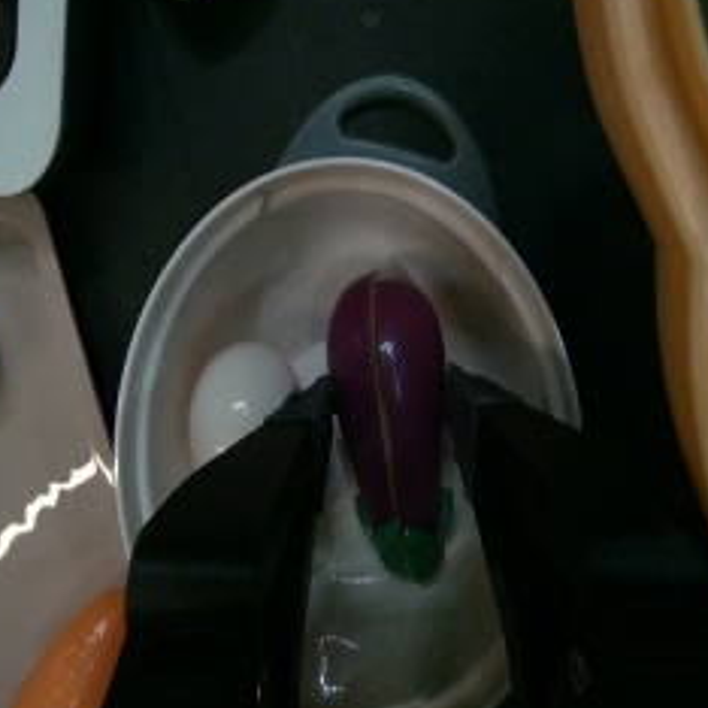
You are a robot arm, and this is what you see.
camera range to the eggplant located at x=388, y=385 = 131 millimetres
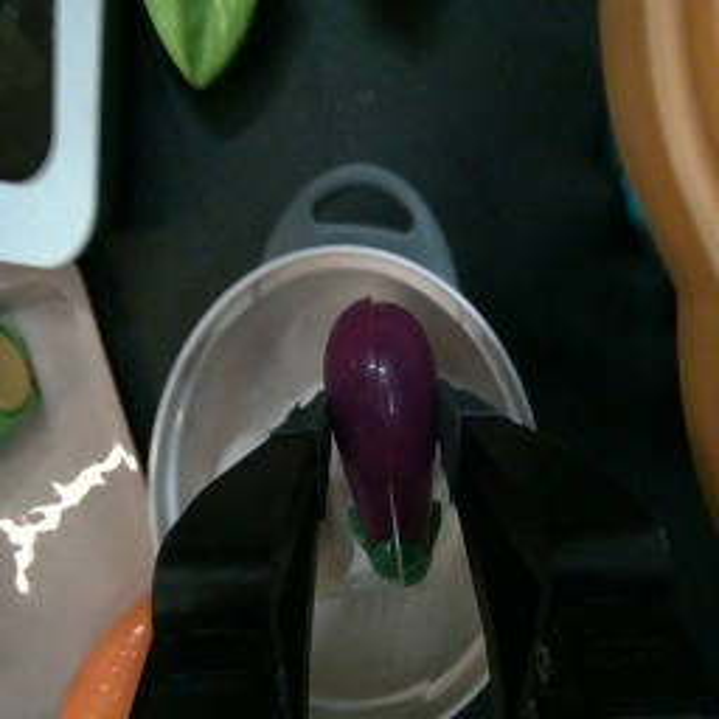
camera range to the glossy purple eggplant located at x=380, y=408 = 122 millimetres
